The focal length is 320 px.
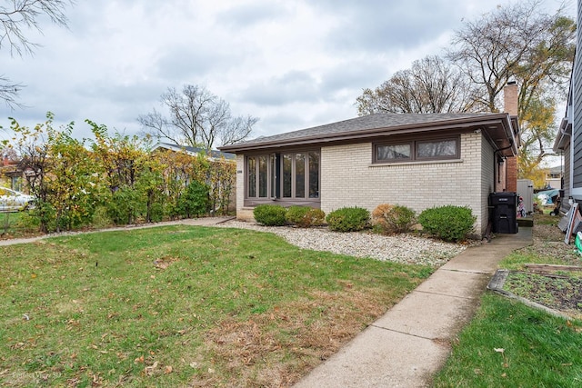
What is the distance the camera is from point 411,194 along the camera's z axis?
28.9 feet

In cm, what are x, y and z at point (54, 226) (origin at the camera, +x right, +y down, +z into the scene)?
(-639, 88, 866)

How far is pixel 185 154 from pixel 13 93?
221 inches

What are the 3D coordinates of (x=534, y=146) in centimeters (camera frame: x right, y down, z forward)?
(2050, -398, 2705)

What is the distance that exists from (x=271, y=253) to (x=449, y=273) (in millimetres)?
2911

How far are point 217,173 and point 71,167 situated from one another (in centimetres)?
576

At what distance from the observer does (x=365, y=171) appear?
9633 mm

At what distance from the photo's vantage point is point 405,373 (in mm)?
2227

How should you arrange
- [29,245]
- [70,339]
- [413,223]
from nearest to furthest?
[70,339] < [29,245] < [413,223]

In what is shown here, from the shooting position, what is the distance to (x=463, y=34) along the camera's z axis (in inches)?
892

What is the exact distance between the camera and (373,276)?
4.59m

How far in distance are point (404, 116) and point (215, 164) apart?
25.2 feet

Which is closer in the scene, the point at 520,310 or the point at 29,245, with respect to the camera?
the point at 520,310

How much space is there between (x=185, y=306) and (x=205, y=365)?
1.23m

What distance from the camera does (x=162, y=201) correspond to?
11.4 meters

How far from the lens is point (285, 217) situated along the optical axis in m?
10.3

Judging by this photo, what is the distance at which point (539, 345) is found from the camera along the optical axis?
2482 mm

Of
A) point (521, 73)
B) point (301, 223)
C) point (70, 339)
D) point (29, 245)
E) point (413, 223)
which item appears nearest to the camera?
point (70, 339)

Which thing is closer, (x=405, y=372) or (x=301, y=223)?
(x=405, y=372)

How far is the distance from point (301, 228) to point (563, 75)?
71.1ft

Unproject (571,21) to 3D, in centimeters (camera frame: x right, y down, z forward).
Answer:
(1655, -1019, 1894)

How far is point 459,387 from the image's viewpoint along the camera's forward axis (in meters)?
2.04

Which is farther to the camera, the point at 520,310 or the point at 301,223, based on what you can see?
the point at 301,223
